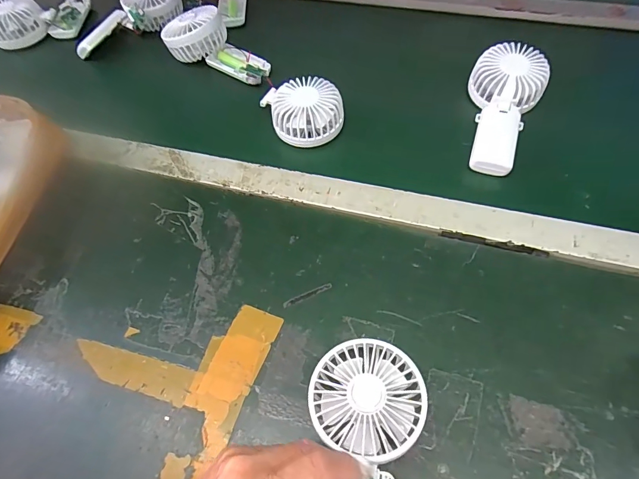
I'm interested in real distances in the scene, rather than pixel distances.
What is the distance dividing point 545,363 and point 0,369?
0.497m

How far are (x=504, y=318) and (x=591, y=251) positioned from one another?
0.115m

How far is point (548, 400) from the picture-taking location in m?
0.321

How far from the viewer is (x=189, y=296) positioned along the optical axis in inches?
15.15

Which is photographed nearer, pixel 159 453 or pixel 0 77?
pixel 159 453

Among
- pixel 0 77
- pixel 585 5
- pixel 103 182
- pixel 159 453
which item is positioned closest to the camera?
pixel 159 453

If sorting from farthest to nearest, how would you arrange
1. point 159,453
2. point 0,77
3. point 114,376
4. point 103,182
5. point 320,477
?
point 0,77 > point 103,182 > point 114,376 > point 159,453 > point 320,477

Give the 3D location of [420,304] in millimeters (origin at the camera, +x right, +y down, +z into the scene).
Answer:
(98, 63, 370)

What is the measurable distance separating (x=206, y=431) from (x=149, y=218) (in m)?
0.235

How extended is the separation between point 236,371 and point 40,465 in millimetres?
171

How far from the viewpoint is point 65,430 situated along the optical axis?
328 mm

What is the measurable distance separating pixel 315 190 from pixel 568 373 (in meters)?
0.297

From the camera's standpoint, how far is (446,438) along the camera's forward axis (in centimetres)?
31.1

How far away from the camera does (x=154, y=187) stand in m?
0.448

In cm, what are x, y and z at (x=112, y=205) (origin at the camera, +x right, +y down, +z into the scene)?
(-23.6, -3.9, 43.8)

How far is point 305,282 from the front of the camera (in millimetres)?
388

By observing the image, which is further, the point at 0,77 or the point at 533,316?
the point at 0,77

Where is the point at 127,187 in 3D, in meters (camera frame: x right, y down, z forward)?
(-0.226, -0.061, 0.449)

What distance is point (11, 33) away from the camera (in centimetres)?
58.3

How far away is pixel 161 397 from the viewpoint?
1.109 feet

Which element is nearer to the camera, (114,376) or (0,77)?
(114,376)

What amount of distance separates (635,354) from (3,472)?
0.542 metres

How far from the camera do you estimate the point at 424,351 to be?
34.5 cm
